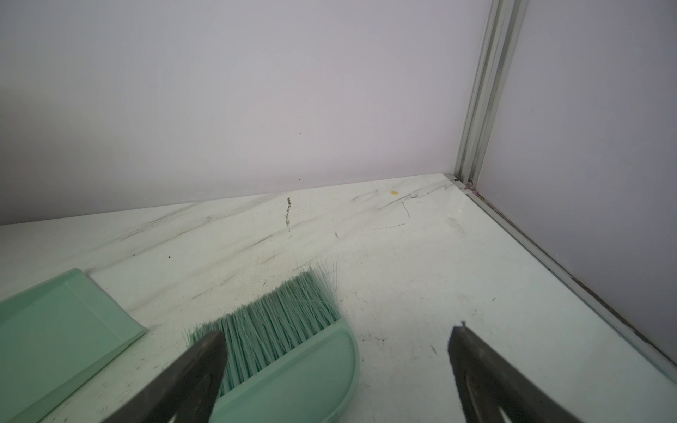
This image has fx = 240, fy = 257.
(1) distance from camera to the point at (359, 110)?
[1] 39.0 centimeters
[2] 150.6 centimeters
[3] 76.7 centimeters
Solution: [1] 39.0 centimeters
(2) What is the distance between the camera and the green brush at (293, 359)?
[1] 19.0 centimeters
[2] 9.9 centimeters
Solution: [1] 19.0 centimeters
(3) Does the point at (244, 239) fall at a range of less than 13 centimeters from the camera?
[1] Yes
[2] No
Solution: [2] No
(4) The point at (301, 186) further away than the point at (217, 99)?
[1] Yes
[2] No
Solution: [1] Yes
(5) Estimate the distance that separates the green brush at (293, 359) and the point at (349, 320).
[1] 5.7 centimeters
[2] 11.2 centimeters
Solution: [1] 5.7 centimeters
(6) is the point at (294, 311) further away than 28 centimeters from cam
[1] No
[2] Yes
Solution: [1] No
